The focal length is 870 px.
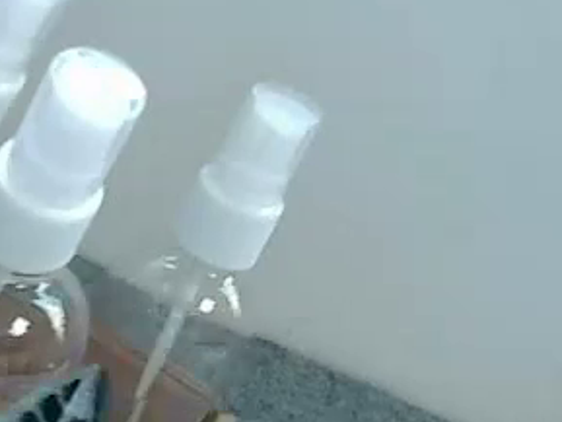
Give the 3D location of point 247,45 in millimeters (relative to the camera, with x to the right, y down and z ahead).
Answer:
(-12, -62, 330)

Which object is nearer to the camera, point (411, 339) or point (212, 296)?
point (212, 296)

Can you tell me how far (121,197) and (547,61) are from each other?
0.17 meters

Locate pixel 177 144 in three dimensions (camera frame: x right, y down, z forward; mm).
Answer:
(-41, -27, 350)

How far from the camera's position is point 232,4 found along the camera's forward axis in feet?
1.06

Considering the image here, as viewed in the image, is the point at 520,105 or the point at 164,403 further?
the point at 520,105

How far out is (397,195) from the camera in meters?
0.36

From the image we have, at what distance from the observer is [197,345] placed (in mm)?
228

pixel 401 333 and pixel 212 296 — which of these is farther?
pixel 401 333

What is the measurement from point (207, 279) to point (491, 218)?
0.592 ft

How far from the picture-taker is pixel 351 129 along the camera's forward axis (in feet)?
1.13

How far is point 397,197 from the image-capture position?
0.36 meters

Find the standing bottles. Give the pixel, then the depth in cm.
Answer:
(28, 207), 17.4 cm

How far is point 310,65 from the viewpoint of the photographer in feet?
1.09

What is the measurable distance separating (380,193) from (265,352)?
86 mm

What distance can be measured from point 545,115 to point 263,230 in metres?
0.17

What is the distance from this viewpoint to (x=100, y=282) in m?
0.36

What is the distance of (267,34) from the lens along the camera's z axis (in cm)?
32.7
